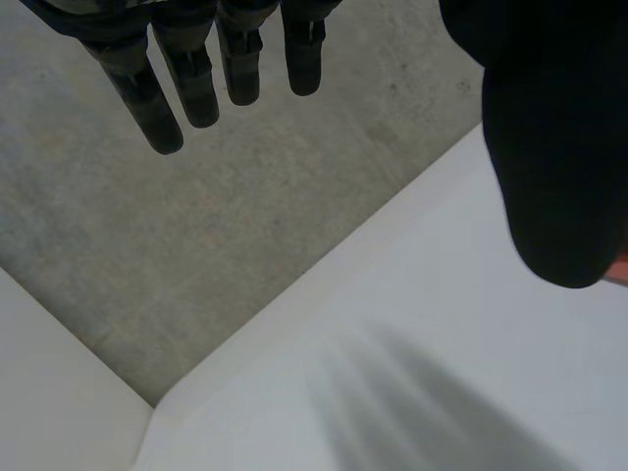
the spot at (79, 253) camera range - 59.8 centimeters
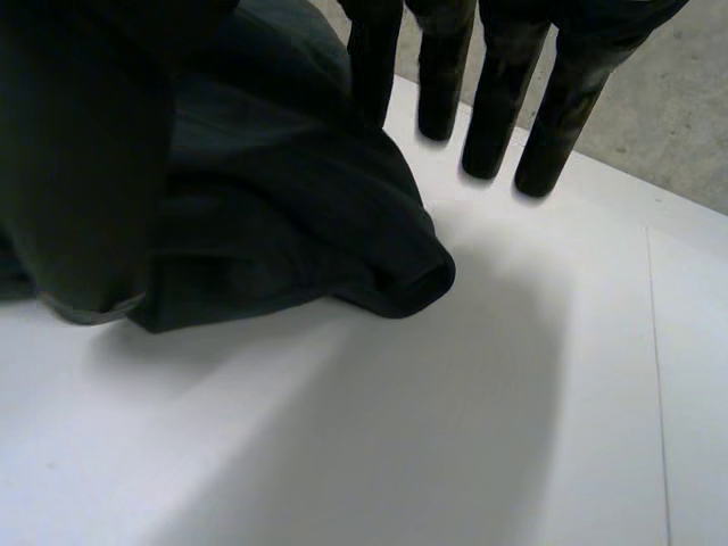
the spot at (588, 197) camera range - 33.7 centimeters
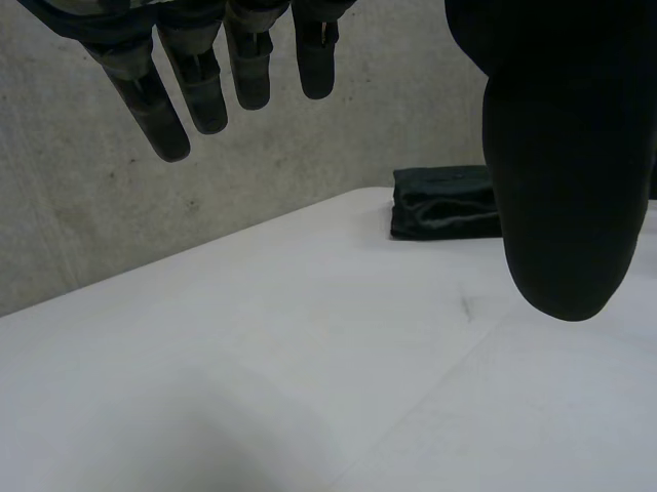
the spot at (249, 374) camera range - 33.4 centimeters
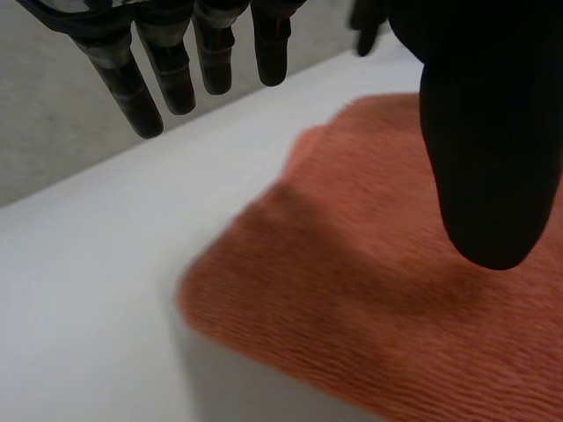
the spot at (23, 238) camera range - 41.9 centimeters
